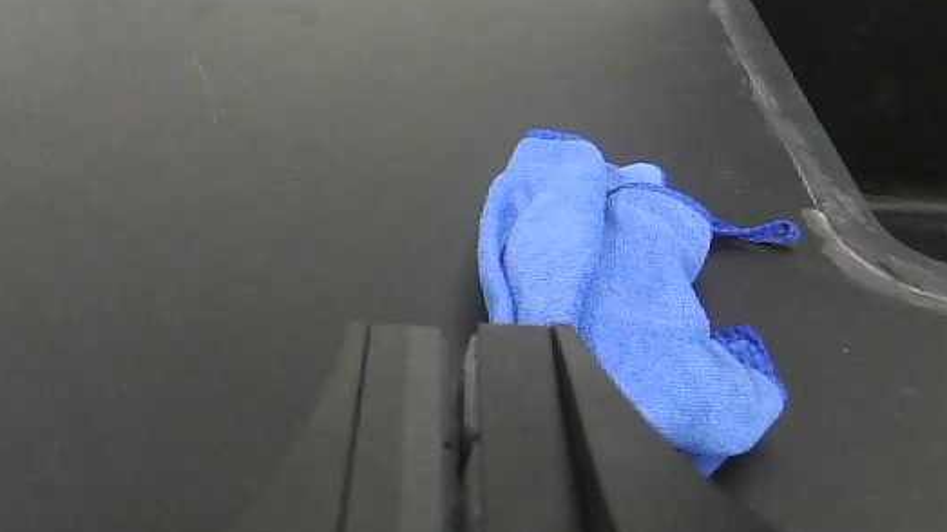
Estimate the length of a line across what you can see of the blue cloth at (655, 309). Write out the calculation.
True span ≈ 10.3 cm
Edges: (480, 236), (771, 358)
Span in the image = sqrt((771 - 480)^2 + (358 - 236)^2) = 316 px
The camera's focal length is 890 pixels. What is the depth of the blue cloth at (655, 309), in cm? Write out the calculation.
Distance = focal length * true span / span in the image = 890 * 10.3 / 316 = 29.0 cm
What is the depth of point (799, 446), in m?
0.280
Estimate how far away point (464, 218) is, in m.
0.359
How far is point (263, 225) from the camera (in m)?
0.351
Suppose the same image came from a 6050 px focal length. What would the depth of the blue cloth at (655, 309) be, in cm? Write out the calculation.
Distance = focal length * true span / span in the image = 6050 * 10.3 / 316 = 197.2 cm
